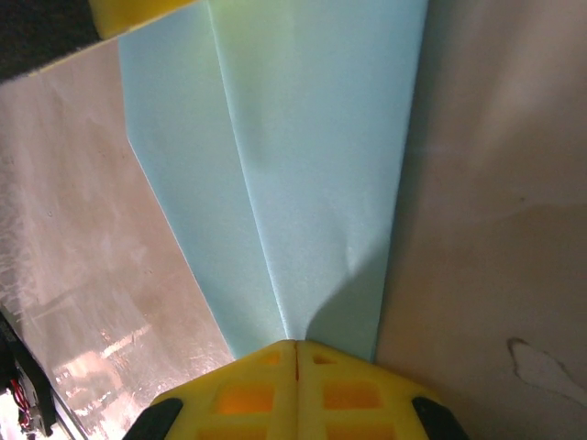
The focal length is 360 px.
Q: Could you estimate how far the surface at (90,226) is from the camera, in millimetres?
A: 167 millimetres
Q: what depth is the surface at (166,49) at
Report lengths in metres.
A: 0.099 metres
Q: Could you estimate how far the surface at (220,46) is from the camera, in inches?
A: 3.3 inches
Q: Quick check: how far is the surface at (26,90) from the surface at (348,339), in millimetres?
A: 200 millimetres
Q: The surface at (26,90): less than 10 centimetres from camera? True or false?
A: False
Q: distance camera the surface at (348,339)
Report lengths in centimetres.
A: 8.2 centimetres
